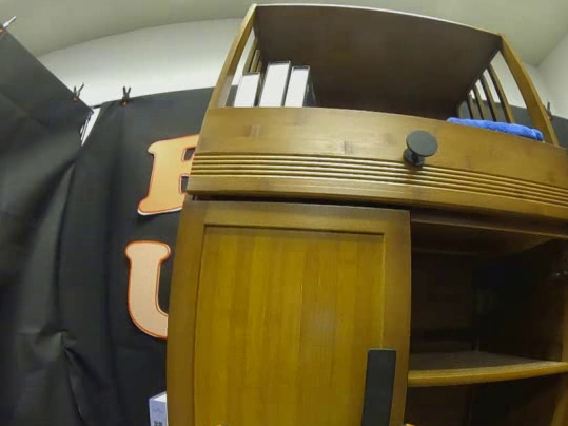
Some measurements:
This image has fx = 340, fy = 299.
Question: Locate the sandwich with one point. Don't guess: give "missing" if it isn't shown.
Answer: missing

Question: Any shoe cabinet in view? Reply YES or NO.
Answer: YES

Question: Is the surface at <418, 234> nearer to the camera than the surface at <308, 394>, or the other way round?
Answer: the surface at <308, 394>

